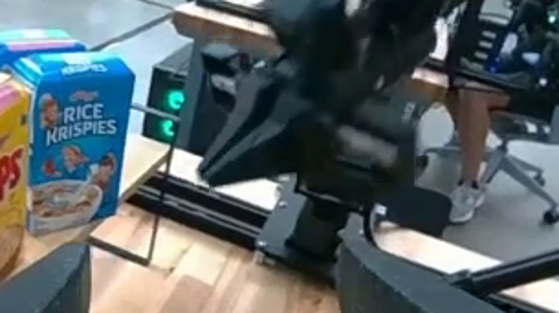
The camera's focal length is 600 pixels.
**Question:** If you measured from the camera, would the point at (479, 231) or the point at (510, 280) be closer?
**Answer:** point at (510, 280)

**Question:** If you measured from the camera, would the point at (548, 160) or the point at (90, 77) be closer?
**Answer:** point at (90, 77)

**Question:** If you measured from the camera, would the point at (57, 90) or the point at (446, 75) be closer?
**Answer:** point at (57, 90)

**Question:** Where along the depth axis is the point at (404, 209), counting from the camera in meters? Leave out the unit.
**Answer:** 1.55

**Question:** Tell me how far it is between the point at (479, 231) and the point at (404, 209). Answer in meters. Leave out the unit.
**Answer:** 1.35

